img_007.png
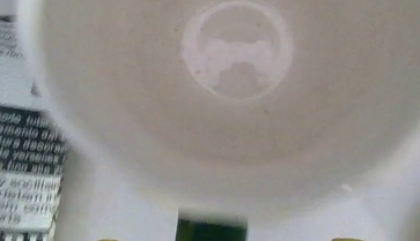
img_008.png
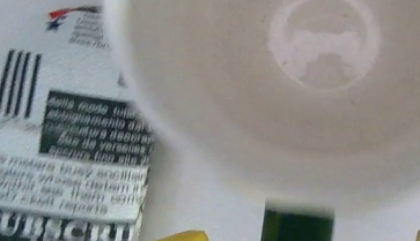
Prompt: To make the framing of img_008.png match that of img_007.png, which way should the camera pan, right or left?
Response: Right

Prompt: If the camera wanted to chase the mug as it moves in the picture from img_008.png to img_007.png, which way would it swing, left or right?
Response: Left

